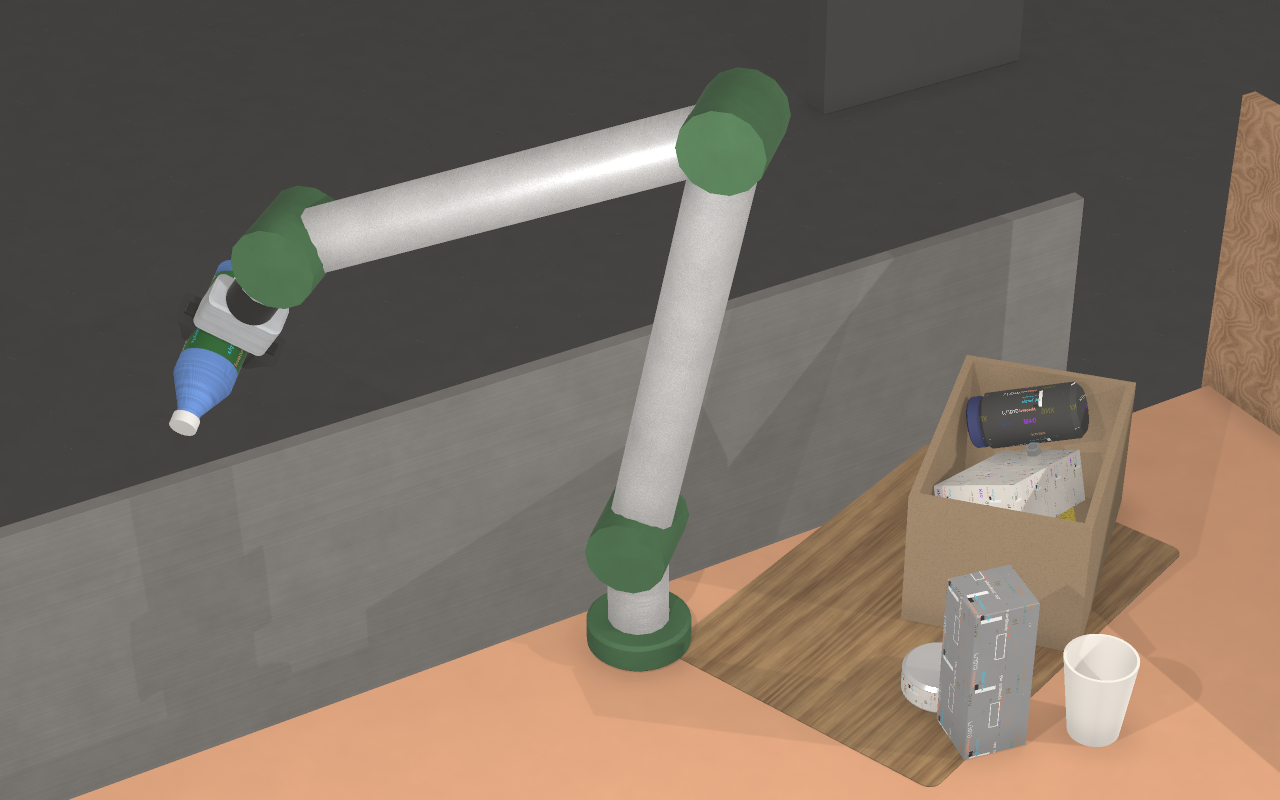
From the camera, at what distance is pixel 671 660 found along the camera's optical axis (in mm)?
2621

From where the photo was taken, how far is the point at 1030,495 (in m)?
2.658

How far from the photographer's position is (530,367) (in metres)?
2.899

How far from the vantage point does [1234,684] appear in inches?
102.01

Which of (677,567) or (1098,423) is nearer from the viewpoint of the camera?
(1098,423)

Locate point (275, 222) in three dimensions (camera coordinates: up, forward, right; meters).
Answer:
(0.175, 2.360, -0.360)

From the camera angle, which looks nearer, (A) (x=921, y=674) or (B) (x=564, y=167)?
(B) (x=564, y=167)

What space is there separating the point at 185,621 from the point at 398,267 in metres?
2.208

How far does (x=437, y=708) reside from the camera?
8.443 ft

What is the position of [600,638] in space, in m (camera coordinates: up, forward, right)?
(-0.261, 2.614, -0.043)

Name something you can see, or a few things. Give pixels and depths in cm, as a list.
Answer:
- cup (1098, 687): 245.2 cm

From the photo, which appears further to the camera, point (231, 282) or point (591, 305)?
point (591, 305)

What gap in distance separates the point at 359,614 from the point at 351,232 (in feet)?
2.397

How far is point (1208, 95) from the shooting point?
5.566 meters

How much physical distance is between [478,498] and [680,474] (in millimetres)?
504

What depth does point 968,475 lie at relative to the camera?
271.1 centimetres

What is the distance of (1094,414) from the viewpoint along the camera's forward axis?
2.806 metres

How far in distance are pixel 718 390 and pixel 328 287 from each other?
1.979 meters
